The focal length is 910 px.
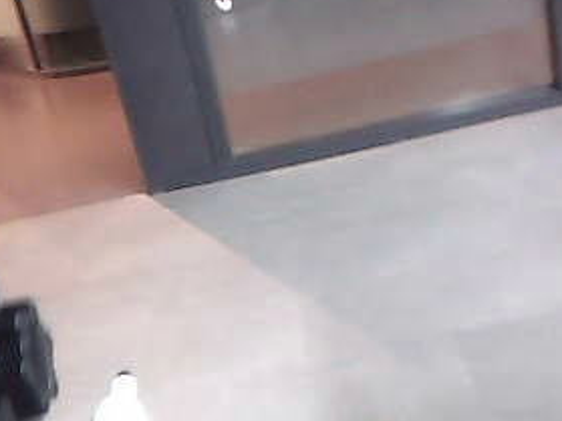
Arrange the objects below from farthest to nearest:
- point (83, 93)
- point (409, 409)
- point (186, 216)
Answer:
point (83, 93) → point (186, 216) → point (409, 409)

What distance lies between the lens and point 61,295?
7.936ft

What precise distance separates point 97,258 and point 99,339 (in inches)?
19.46

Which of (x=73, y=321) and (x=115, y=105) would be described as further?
(x=115, y=105)

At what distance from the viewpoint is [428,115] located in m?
2.945

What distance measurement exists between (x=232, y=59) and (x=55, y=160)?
924mm

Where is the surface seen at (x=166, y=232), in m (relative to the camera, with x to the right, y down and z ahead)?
(-0.337, 0.063, 2.683)

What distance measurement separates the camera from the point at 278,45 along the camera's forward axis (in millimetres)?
2836

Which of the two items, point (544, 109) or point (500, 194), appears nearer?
point (500, 194)

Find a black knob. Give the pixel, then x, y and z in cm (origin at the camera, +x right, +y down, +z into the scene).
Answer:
(17, 357), at (-5.0, 2.8, 16.9)

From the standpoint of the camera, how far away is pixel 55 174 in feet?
10.718

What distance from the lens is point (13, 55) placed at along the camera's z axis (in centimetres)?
416.9

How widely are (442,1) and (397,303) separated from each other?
114.0 centimetres

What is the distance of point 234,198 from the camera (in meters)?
2.824

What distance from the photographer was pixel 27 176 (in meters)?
3.317

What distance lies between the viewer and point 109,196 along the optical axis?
119.81 inches

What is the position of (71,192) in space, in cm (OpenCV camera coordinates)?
(-70.8, -6.5, 306.9)

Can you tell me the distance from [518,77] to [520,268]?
3.262ft
